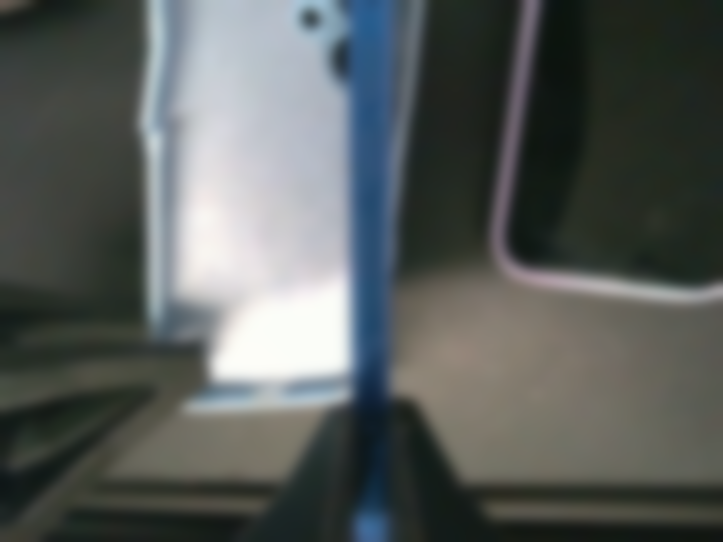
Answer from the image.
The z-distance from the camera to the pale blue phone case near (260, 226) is 0.148m.
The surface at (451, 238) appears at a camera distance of 0.155m.
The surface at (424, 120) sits 0.148m from the camera.
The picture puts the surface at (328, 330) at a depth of 0.155m.
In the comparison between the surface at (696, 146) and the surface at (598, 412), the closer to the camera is the surface at (696, 146).
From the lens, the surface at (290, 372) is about 0.159m away.
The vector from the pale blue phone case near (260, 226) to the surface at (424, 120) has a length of 0.065m.
